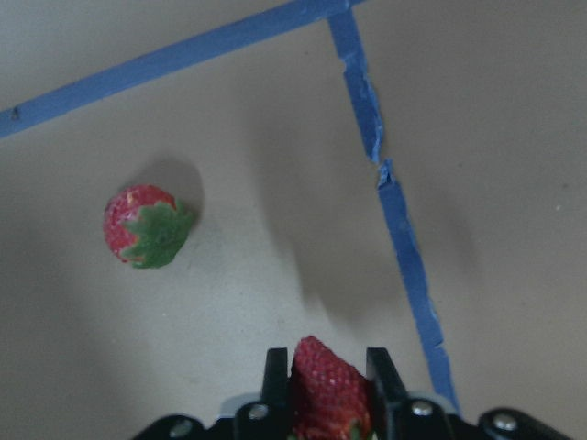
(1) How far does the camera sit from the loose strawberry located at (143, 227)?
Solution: 15.2 centimeters
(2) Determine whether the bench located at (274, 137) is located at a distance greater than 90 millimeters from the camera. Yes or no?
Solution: Yes
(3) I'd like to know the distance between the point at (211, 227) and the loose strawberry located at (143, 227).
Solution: 3.3 centimeters
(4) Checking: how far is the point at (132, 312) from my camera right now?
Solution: 19.0 centimeters
